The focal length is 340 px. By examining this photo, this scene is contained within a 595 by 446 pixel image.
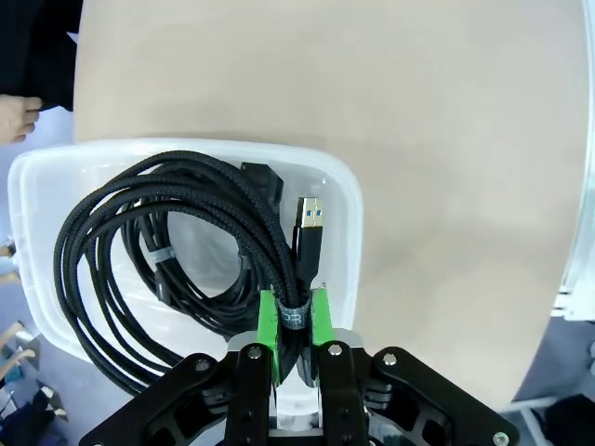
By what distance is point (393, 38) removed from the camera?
27.1 centimetres

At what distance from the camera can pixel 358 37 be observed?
276mm

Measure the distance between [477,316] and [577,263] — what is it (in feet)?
0.95

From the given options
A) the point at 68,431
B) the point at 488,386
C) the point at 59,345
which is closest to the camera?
the point at 59,345

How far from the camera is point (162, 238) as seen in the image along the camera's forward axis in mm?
296

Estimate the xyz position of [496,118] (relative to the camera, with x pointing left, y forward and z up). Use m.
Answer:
(-0.194, 0.275, 0.107)

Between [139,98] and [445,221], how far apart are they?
343mm

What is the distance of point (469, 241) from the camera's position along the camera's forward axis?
311 millimetres

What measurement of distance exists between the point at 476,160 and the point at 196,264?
0.31 m

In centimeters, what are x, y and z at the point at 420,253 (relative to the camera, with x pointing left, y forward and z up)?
(-12.4, 32.2, -2.5)

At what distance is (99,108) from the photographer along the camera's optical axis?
329 mm

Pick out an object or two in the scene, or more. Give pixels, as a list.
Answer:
- clear bin (346, 233)
- coiled cable (172, 245)

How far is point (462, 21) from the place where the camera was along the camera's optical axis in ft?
0.83

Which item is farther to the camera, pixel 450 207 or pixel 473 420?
pixel 450 207

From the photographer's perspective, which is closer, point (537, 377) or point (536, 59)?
point (536, 59)

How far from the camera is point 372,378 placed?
9.9cm

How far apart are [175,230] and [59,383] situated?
8.212 feet

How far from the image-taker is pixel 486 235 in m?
0.31
